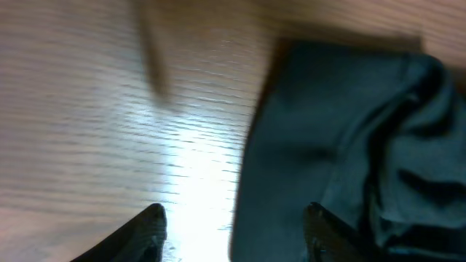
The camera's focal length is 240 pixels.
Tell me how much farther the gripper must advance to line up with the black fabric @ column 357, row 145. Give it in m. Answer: 0.059 meters.
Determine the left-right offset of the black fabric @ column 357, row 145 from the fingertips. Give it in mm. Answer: 78 millimeters to the right.
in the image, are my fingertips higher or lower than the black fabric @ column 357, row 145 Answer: Lower.
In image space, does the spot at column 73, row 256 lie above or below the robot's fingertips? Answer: Below.
